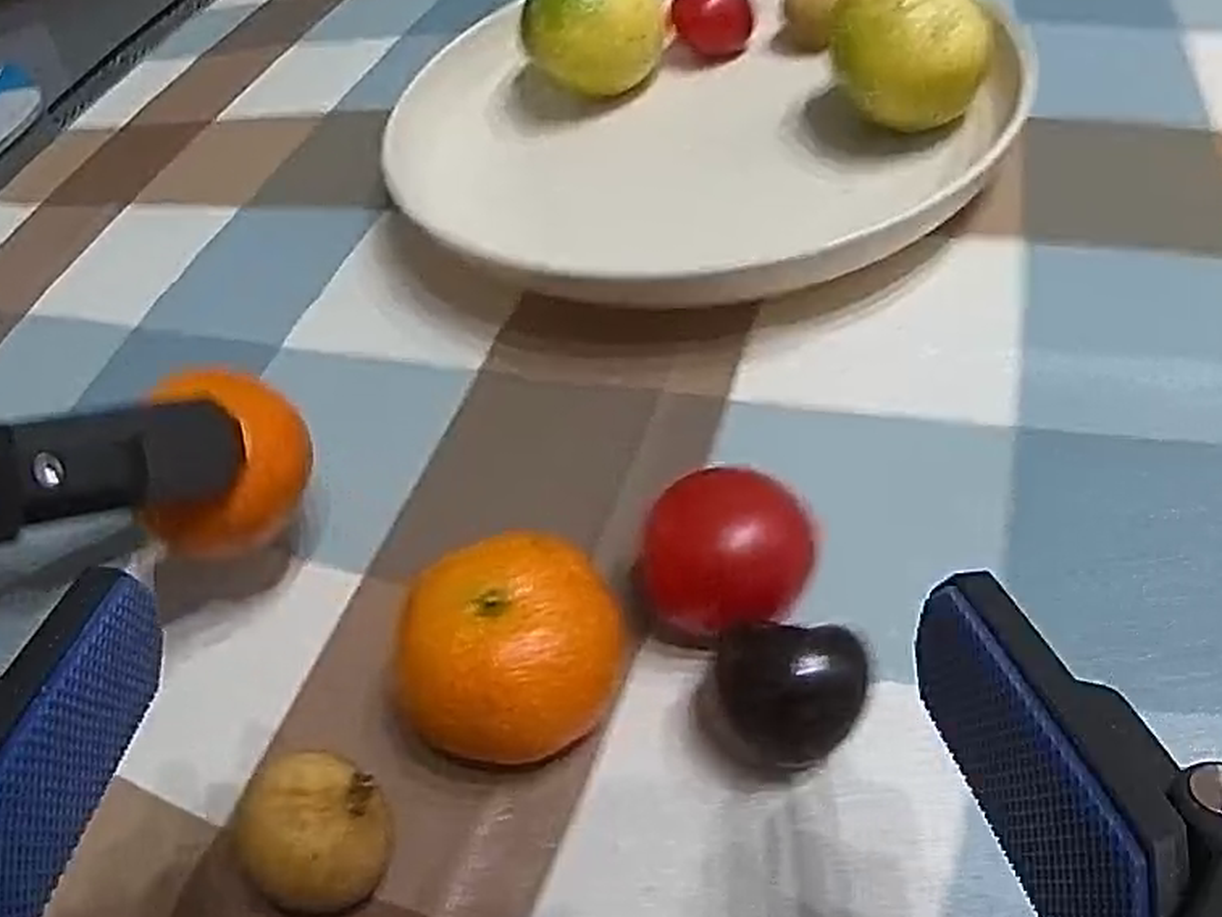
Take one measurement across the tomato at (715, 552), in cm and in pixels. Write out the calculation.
Actual size: about 3.1 cm
Endpoints: (640, 552), (816, 552)
Size in pixels = 816 - 640 = 176 px
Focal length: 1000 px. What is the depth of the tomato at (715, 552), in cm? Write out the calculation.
Distance from the camera = focal length * actual size / size in pixels = 1000 * 3.1 / 176 = 17.6 cm
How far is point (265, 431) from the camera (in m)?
0.191
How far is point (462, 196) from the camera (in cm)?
30.2
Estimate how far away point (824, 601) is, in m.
0.179
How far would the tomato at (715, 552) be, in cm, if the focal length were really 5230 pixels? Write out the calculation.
Distance from the camera = focal length * actual size / size in pixels = 5230 * 3.1 / 176 = 92.1 cm
